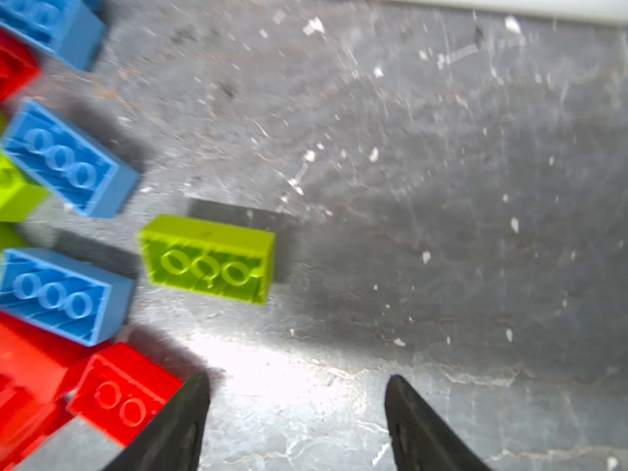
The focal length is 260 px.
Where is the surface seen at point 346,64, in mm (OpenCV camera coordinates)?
(18, -94, 156)

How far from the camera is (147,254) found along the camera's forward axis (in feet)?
0.428

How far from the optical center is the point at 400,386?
8.4cm

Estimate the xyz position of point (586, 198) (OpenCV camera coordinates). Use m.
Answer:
(0.147, -0.019, 0.152)

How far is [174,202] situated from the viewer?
0.156 metres

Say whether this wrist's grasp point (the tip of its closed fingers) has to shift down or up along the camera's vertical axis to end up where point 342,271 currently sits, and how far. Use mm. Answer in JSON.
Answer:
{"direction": "up", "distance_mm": 31}

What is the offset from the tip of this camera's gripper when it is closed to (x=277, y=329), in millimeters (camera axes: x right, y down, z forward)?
(-15, 1, 59)

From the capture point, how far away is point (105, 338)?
13.9cm

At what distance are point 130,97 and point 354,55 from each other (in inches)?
5.51

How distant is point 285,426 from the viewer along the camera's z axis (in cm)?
15.1

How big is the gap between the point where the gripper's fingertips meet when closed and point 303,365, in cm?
6.1

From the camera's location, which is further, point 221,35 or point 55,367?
point 221,35

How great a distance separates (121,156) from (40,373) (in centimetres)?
11.7

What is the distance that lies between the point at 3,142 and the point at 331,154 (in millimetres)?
182

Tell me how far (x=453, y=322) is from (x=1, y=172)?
0.267 m

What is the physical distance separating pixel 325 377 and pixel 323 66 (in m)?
0.170

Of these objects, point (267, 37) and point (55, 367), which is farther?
point (267, 37)

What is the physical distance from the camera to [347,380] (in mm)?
151

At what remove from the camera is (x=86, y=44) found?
0.489ft

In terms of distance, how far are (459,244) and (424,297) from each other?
3.4 cm

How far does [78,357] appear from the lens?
0.435 ft

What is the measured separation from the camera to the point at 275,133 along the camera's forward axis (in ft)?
0.512

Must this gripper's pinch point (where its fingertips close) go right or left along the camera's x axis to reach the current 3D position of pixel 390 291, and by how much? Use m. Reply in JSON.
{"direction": "right", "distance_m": 0.049}

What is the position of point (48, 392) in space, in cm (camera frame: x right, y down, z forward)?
(-13.3, 7.3, 12.4)
